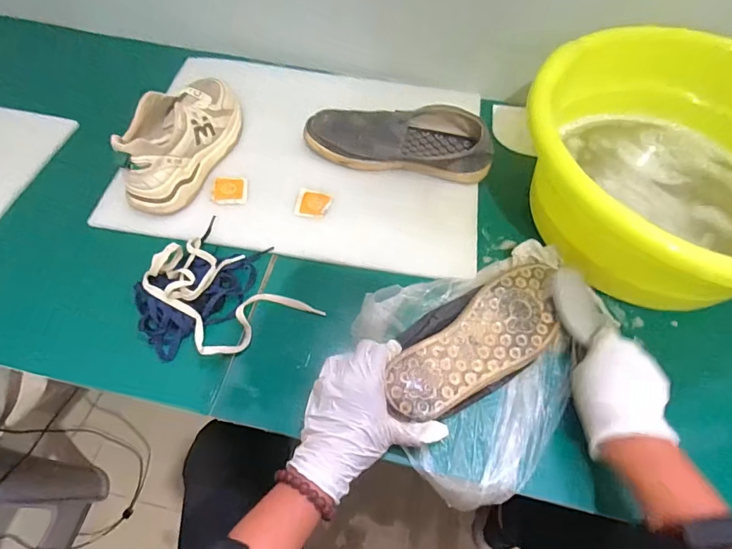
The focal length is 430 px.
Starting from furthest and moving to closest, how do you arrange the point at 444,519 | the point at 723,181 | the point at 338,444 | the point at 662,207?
1. the point at 444,519
2. the point at 723,181
3. the point at 662,207
4. the point at 338,444

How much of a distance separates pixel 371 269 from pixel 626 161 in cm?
38.4

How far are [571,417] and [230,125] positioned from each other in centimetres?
58.9

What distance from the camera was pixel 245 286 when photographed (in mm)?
529

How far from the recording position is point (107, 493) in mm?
1070

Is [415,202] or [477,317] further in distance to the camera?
[415,202]

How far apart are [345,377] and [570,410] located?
0.251 metres

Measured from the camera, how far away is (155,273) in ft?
1.620

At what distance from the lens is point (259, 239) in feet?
1.835

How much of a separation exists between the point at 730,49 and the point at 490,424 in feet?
1.749

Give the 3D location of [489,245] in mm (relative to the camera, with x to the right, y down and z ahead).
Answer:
(168, -40, 586)

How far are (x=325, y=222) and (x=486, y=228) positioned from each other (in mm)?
225

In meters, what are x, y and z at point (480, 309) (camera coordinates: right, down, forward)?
(0.132, 0.040, 0.496)

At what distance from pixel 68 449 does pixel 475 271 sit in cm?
111.2

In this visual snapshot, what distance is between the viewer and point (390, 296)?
0.507 metres

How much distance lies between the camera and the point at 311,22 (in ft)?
2.450

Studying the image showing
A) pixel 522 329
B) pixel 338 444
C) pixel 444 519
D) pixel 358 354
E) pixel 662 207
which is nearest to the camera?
pixel 338 444

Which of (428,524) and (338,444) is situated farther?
(428,524)

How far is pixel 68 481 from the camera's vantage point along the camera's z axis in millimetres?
940

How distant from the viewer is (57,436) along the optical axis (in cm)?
105.2

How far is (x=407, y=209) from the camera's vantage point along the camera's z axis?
1.992 ft

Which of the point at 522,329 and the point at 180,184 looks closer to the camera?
the point at 522,329

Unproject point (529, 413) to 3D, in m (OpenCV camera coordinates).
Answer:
(0.177, 0.151, 0.465)
